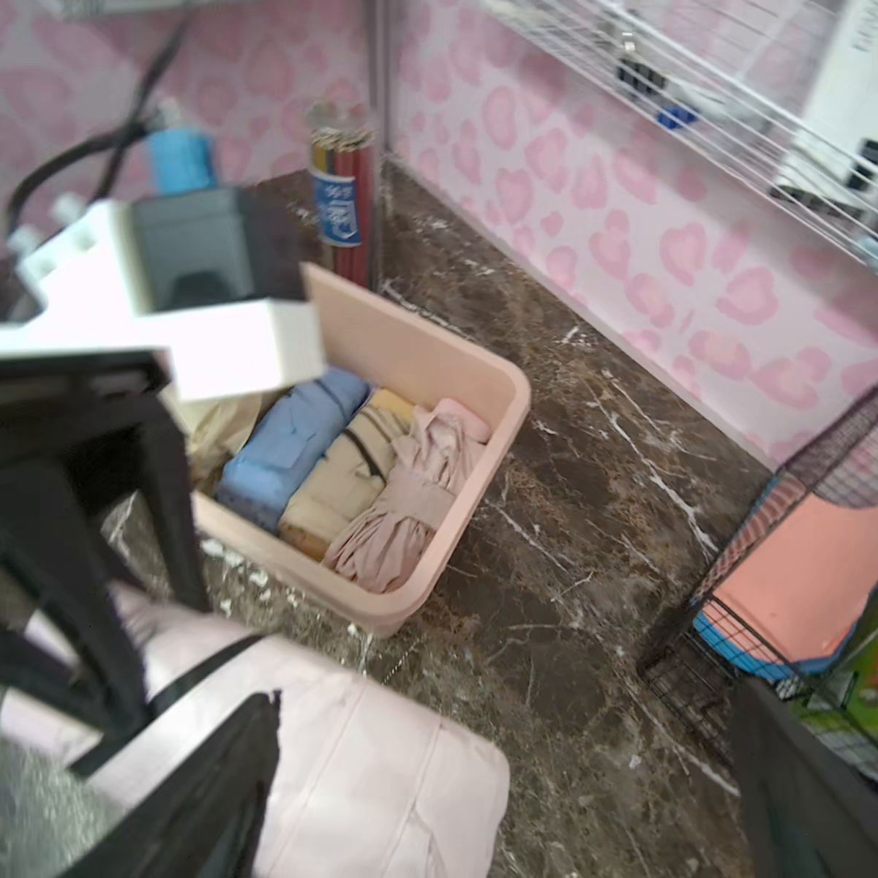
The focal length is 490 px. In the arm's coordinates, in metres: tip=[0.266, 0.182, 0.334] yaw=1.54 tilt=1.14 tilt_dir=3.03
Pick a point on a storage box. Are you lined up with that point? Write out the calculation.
Storage box: at (476, 494)
Where the gripper would land, going straight down: (458, 776)
Error right in the picture ≈ 0.018 m
Error up in the picture ≈ 0.158 m
Picture right, in the arm's axes = (cos(yaw), sin(yaw)) = (cos(1.54), sin(1.54)) = (0.031, 1.000)
Picture up, in the arm's axes = (-sin(yaw), cos(yaw)) = (-1.000, 0.031)
Move = error right × picture right + error up × picture up = 0.018 × (0.031, 1.000) + 0.158 × (-1.000, 0.031) = (-0.157, 0.023) m
New position = tip + move = (0.266, 0.182) + (-0.157, 0.023) = (0.109, 0.205) m
Distance to move = √((-0.157)² + 0.023²) = 0.159 m
Lined up (within 0.02 m)? 0.159 ≥ 0.02, so no
